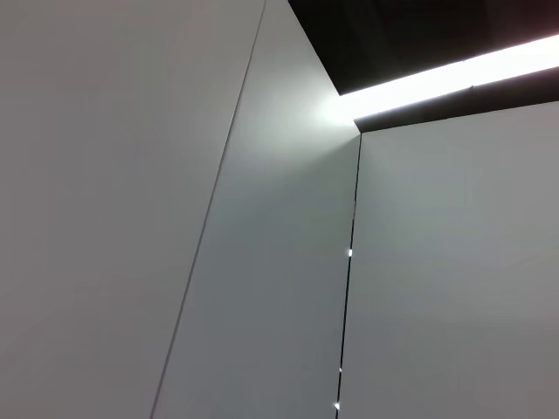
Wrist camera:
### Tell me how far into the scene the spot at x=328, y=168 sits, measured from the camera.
Roughly 0.973 m.

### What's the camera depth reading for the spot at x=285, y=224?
It's about 0.772 m away.

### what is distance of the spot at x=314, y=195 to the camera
Estimated at 0.892 m.

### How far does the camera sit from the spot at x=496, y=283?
Depth: 0.840 m.

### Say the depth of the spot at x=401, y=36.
2.540 m.

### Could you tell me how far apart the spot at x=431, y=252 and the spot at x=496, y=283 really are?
Around 0.123 m, point to point.

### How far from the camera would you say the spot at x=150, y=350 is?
The camera is 0.483 m from the spot at x=150, y=350.

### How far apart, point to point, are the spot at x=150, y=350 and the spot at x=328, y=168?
Estimated: 0.572 m.

